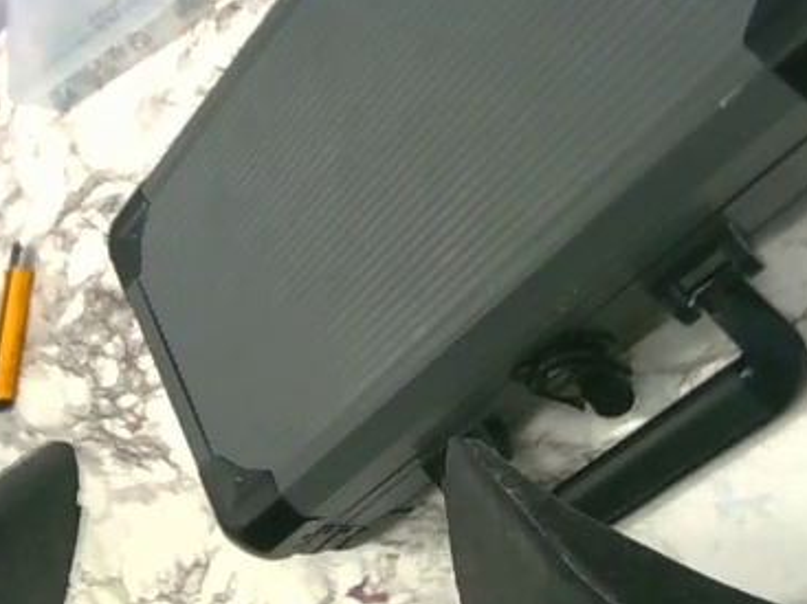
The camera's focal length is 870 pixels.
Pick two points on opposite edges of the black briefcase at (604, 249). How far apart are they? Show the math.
Real size ≈ 27.0 cm
Edges: (275, 4), (797, 393)
Size in the image = √((797 − 275)² + (393 − 4)²) = 651 px
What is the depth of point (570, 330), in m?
0.317
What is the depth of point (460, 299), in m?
0.307
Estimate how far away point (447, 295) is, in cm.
31.2
